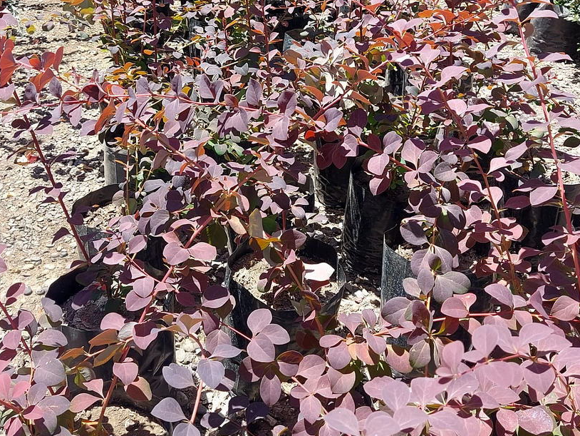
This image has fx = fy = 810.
From the camera's viewpoint, the closer of pixel [4, 210] and the black plastic pot near [105, 370] is the black plastic pot near [105, 370].
Relative to the camera, the plant container near [288, 313] sits at a depth of 117 cm.
A straight line from the black plastic pot near [105, 370] to the plant container near [288, 313] would be 28 cm long.
